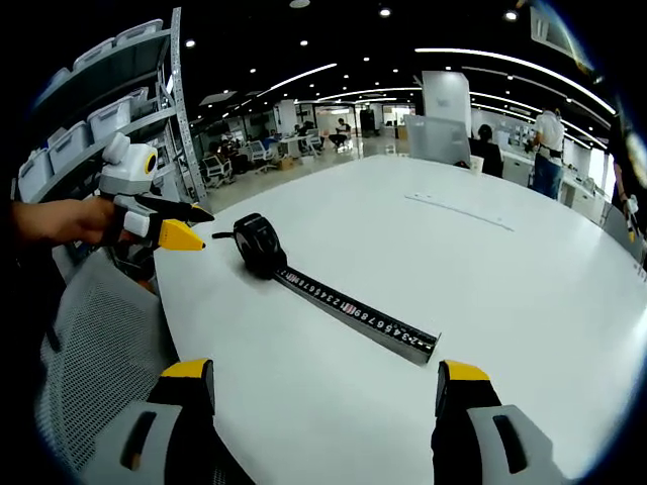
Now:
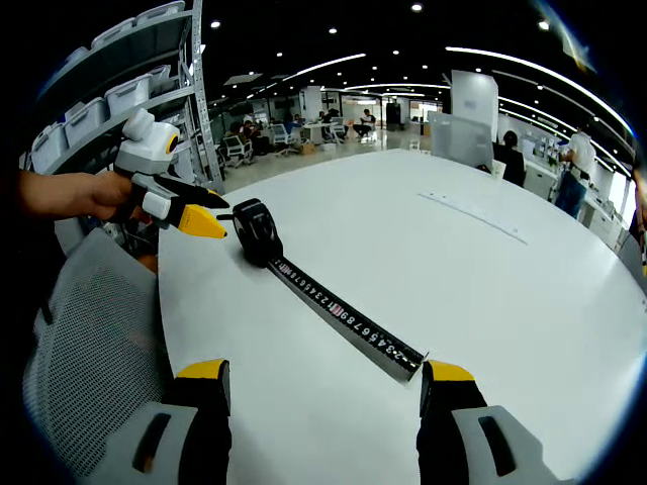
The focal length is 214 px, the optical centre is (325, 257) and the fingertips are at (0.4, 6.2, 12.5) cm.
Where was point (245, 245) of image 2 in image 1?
[246, 258]
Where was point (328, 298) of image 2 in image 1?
[339, 299]
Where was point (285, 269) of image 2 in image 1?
[292, 278]
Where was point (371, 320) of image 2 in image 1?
[384, 314]
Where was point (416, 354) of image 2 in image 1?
[429, 337]
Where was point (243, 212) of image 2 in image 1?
[246, 227]
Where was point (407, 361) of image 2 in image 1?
[423, 344]
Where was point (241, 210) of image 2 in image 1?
[243, 225]
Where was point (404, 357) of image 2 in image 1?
[419, 341]
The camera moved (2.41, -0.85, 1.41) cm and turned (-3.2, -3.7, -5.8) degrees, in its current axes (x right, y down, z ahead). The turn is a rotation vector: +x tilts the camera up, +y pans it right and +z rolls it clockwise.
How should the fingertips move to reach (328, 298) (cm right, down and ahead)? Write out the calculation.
Match in image 1: (339, 299)
Lens distortion: small
With the camera's turn undone = (339, 299) rotated by (3.2, 3.7, 5.8) degrees = (349, 289)
Shift in x = 349 − 328 = 21 px
Pixels from centre = 349 − 325 = 24 px
Depth = (focal length × move right − pixels from centre × move ahead) / shift = (214 × 2.41 − 24 × 1.41) / 21 = (515.74 − 33.84) / 21 = 481.9 / 21 = 22.9 cm
Right of the camera ≈ 0.2 cm
Down from the camera ≈ 4.5 cm
From the fingertips = (right, down, depth) − fingertips = (0.2, 4.5, 22.9) − (0.4, 6.2, 12.5) = (-0.2, -1.7, 10.4) cm
Would the fingertips close on that exact spot? no
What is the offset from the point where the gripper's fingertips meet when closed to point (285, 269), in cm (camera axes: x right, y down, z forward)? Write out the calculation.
Match in image 1: (292, 278)
Lens distortion: small
With the camera's turn undone = (292, 278) rotated by (3.2, 3.7, 5.8) degrees = (305, 263)
Shift in x = 305 − 285 = 20 px
Pixels from centre = 305 − 325 = -20 px
Depth = (focal length × move right − pixels from centre × move ahead) / shift = (214 × 2.41 − (-20) × 1.41) / 20 = (515.74 − (-28.2)) / 20 = 543.94 / 20 = 27.2 cm
Right of the camera = (x − centre x) × depth / focal length = (285 − 325) × 27.2 / 214 = -5.1 cm
Down from the camera = (y − centre y) × depth / focal length = (269 − 257) × 27.2 / 214 = 1.5 cm
From the fingertips = (right, down, depth) − fingertips = (-5.1, 1.5, 27.2) − (0.4, 6.2, 12.5) = (-5.5, -4.7, 14.7) cm
Would the fingertips close on that exact spot? no
